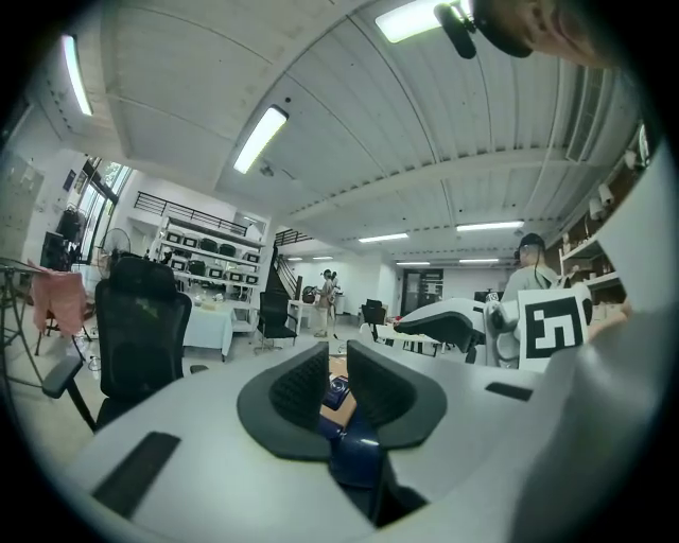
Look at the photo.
Input: From this vantage point, how far off is the surface at 341,244?
Options: 8.3 ft | 4.4 ft | 16.0 ft | 30.5 ft
Output: 16.0 ft
Input: Give the depth of the surface at 222,177 relative to the camera.
Options: 16.1 ft | 7.7 ft
Output: 7.7 ft
Input: I need the depth offset of the surface at 303,334 relative to the surface at 267,136, please.
Options: 2.7 ft | 4.5 ft | 12.7 ft | 7.6 ft
Output: 7.6 ft
Input: Please compute the straight-line distance between the surface at 303,334 and the surface at 222,177.
Options: 2.0 ft | 12.2 ft | 3.7 ft | 6.7 ft
Output: 12.2 ft
Input: Given the surface at 324,140 and the surface at 231,290, return the one farther from the camera.
Options: the surface at 324,140 | the surface at 231,290
Output: the surface at 231,290
Input: Tell me the distance between the camera and the surface at 463,167.
Options: 10.3 ft | 2.3 ft | 4.9 ft | 21.6 ft
Output: 4.9 ft
Input: How far from the surface at 341,244 is the surface at 231,290?
Options: 27.4 ft | 15.4 ft
Output: 15.4 ft
